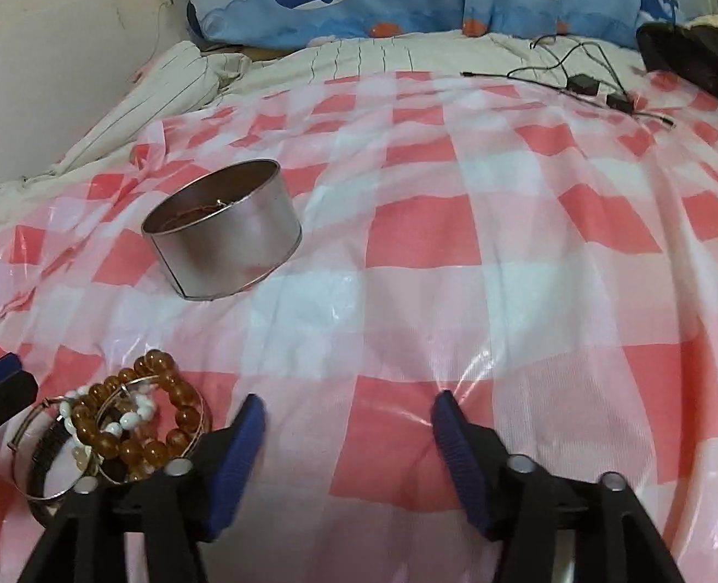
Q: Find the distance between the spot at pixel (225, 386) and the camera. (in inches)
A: The depth is 5.4 in.
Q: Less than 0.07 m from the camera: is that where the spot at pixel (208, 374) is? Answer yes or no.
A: No.
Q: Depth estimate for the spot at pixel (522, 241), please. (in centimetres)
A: 15.2 cm or so.
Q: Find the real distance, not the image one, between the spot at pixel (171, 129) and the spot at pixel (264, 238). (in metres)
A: Just about 0.473 m.
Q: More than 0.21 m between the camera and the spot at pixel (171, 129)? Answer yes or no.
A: Yes.
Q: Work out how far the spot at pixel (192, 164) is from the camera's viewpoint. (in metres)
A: 0.304 m, roughly.
